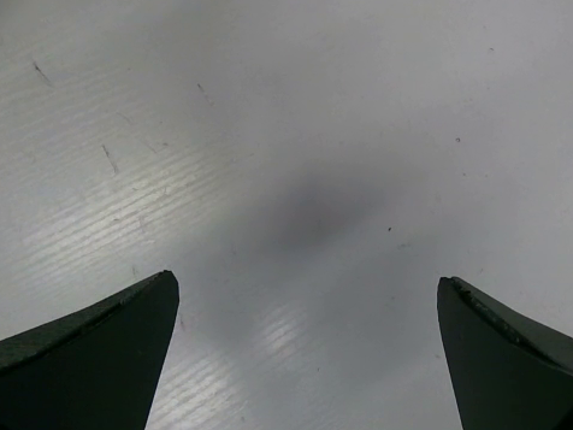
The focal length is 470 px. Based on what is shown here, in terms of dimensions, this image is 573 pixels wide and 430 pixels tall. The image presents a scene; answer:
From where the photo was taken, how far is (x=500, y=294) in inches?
12.01

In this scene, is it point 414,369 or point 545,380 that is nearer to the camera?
point 545,380

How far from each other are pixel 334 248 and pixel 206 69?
0.427 feet

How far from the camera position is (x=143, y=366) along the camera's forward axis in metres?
0.127

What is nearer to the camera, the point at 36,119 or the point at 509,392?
the point at 509,392

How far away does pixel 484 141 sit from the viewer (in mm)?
302

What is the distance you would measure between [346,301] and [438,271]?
0.212 ft

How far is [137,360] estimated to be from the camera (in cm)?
12.3

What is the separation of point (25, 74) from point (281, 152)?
5.69 inches

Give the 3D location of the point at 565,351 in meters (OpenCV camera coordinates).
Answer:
(0.052, 0.025, 0.083)

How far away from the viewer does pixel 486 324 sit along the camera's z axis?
10.2cm

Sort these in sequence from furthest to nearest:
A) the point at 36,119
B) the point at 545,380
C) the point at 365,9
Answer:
the point at 365,9
the point at 36,119
the point at 545,380

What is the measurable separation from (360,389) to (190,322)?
11.4cm

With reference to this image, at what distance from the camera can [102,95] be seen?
273 mm

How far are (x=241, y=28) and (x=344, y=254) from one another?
0.487 feet

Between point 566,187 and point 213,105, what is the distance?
24.1cm

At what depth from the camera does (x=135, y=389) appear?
12.2 centimetres

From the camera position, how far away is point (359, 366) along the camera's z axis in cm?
29.3

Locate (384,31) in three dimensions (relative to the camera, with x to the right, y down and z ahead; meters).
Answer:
(0.061, -0.114, 0.293)

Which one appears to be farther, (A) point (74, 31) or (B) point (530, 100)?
(B) point (530, 100)

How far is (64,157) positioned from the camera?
27.1 cm

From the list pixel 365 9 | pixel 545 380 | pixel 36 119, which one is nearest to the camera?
pixel 545 380

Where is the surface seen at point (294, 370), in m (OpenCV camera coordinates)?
(0.005, 0.096, 0.288)
